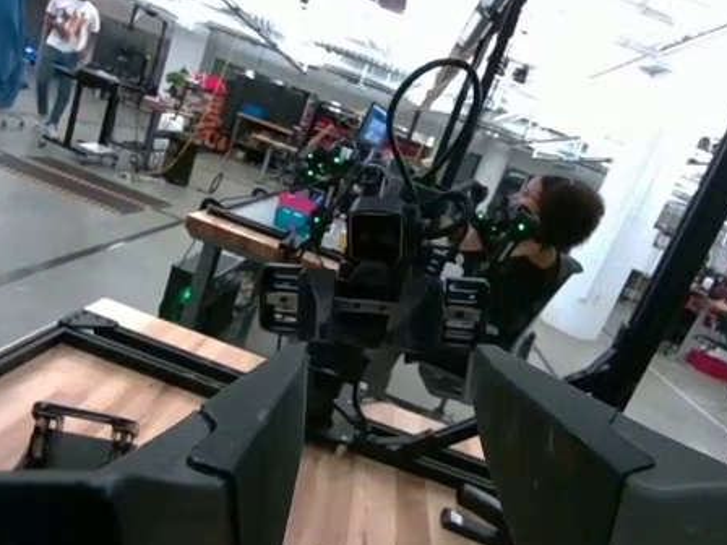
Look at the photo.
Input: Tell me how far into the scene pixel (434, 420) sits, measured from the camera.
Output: Roughly 853 millimeters.
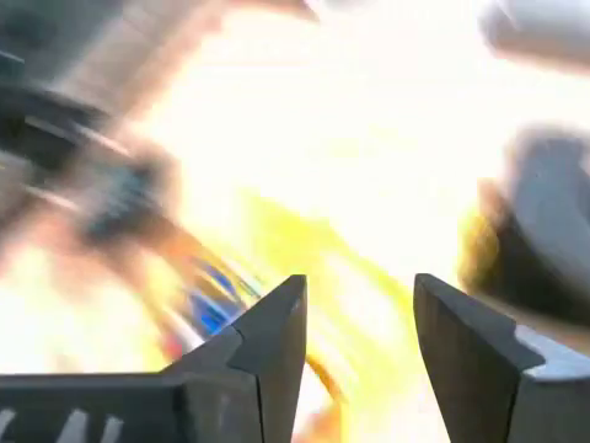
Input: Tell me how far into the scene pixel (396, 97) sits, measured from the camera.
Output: Roughly 421 millimeters.
